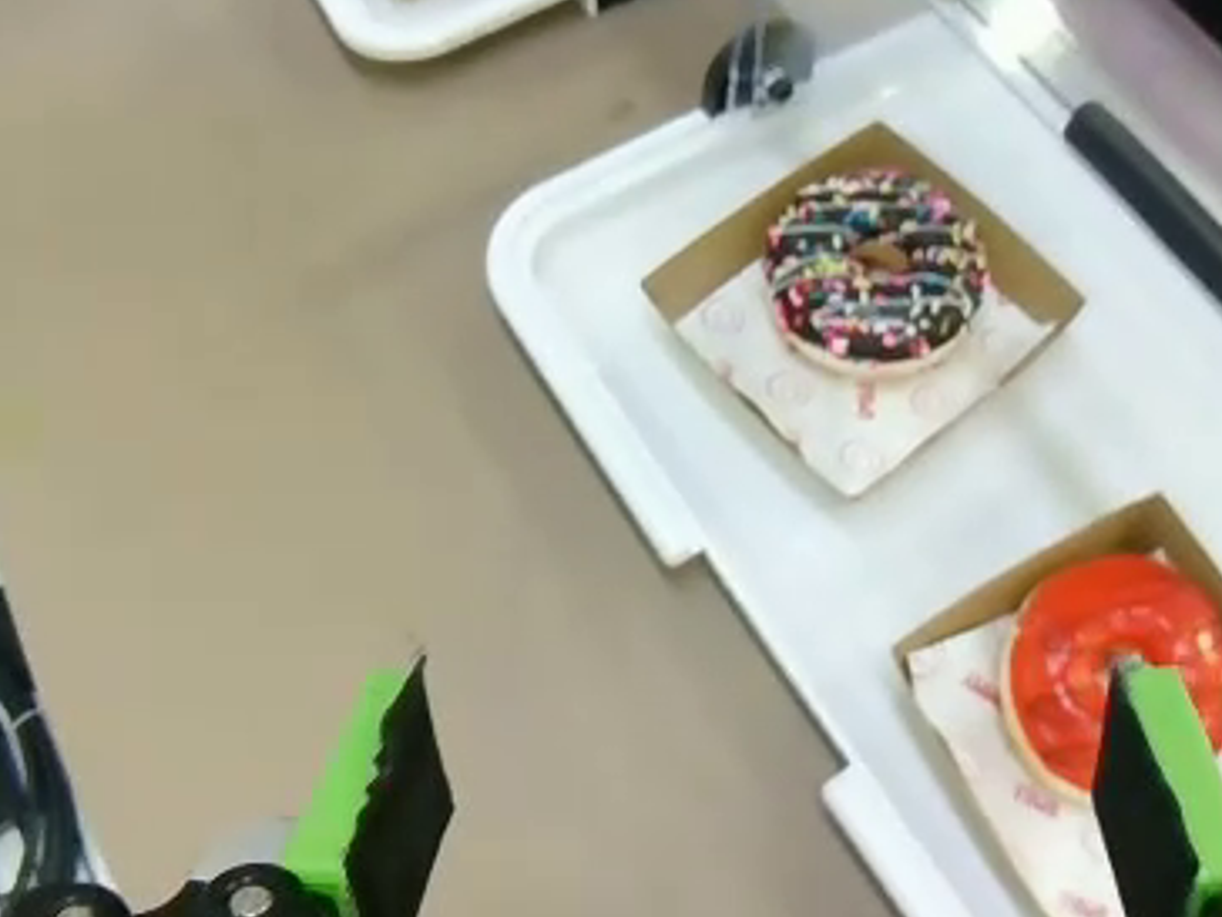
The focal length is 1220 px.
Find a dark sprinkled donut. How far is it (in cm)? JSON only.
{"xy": [871, 263], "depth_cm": 51.1}
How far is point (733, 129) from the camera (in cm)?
55.1
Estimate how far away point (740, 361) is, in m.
0.512
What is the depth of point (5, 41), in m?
0.607
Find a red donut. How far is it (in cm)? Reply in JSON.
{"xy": [1102, 609], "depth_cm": 42.7}
